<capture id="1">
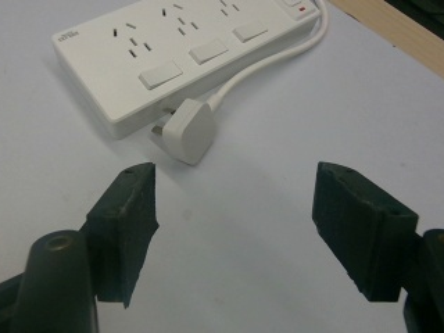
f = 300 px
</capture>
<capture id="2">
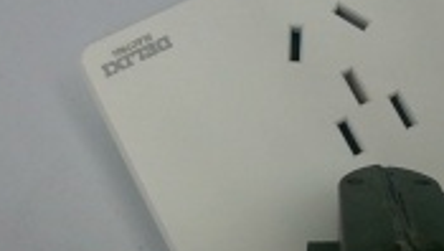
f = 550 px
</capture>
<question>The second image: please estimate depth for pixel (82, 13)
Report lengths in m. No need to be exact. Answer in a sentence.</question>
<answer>The z-distance from the camera to pixel (82, 13) is 0.15 m.</answer>
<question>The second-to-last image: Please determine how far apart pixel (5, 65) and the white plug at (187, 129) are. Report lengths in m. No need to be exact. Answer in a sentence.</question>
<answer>Measured point to point, pixel (5, 65) and the white plug at (187, 129) are 0.15 m apart.</answer>
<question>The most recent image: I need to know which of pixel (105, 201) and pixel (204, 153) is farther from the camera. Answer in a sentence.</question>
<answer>Checking pixel (105, 201) against pixel (204, 153), the farther from the camera turns out to be pixel (105, 201).</answer>
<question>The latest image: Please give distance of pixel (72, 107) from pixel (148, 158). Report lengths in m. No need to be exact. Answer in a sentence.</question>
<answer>The segment joining pixel (72, 107) and pixel (148, 158) has a length of 0.04 m.</answer>
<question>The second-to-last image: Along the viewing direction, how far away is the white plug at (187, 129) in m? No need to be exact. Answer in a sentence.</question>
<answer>The white plug at (187, 129) sits 0.19 m from the camera.</answer>
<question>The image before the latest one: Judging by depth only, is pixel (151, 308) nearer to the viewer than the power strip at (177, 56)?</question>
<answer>Yes</answer>
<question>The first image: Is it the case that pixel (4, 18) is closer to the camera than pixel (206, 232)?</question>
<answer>No</answer>
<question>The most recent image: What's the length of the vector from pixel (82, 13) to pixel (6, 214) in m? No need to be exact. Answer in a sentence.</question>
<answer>A string stretched from pixel (82, 13) to pixel (6, 214) would measure 0.05 m.</answer>
